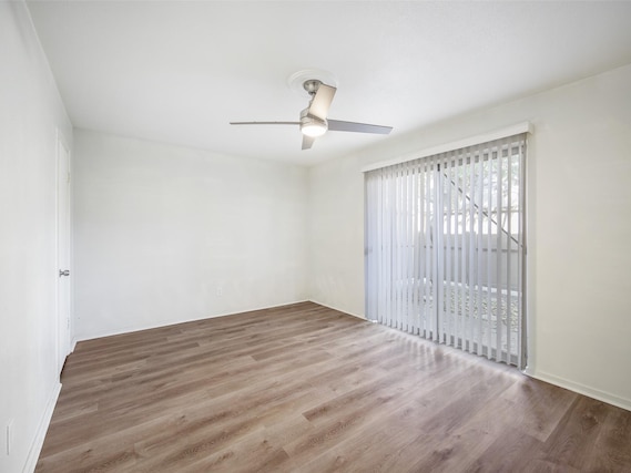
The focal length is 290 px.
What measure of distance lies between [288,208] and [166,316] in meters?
2.46

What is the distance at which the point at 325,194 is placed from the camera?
4.85 m

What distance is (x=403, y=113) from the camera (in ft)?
9.28

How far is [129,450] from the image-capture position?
1.66 meters

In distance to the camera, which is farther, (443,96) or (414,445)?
(443,96)

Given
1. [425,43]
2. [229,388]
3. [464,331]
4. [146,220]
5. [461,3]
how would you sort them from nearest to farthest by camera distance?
[461,3], [425,43], [229,388], [464,331], [146,220]

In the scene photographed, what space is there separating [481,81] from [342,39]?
48.9 inches

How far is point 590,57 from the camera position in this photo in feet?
6.29

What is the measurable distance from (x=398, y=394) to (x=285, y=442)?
95 cm

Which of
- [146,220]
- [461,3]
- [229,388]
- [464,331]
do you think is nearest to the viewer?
[461,3]

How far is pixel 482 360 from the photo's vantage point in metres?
2.72

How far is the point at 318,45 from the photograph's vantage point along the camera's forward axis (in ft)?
5.96

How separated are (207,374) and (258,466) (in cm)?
120

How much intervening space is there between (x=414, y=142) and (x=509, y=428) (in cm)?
282

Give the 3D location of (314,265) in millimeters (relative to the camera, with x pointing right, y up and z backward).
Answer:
(-15, -514, -5114)

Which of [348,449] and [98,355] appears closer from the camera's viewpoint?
[348,449]

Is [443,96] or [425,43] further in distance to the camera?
[443,96]

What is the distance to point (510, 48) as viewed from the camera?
6.00ft

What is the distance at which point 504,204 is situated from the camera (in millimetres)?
2606

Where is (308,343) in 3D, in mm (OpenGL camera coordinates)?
(-71, -1200, -3197)

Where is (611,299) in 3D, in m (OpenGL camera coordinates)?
(2.17, -0.46, -2.07)

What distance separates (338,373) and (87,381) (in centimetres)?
213

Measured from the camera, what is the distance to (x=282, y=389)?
229 centimetres
